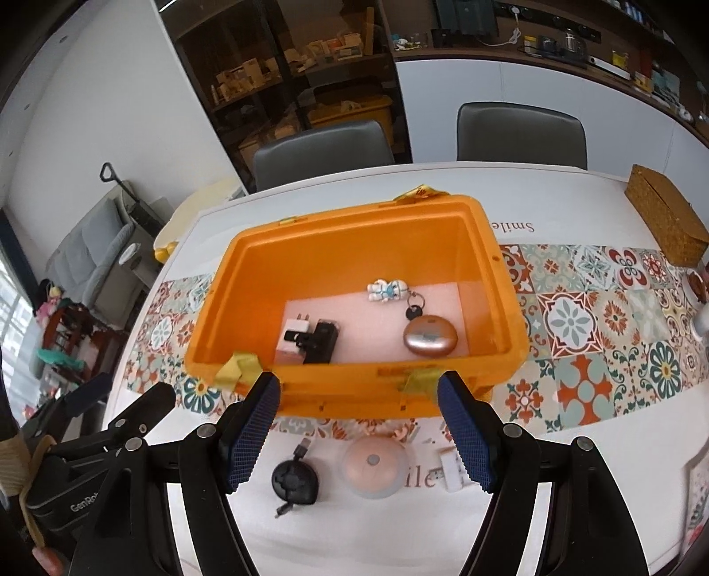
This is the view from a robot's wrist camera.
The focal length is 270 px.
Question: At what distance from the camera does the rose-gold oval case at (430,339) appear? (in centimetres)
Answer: 29.7 cm.

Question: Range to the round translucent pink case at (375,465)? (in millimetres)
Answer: 239 mm.

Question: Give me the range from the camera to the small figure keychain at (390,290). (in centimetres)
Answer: 34.6 cm.

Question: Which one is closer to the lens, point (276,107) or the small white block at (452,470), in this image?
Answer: The small white block at (452,470).

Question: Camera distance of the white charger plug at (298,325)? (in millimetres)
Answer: 351 mm.

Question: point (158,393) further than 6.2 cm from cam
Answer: Yep.

